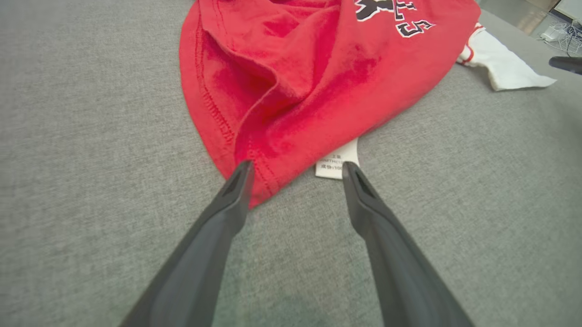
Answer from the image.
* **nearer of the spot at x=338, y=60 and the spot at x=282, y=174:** the spot at x=282, y=174
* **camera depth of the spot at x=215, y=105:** 127 millimeters
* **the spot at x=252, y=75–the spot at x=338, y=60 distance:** 54 millimeters
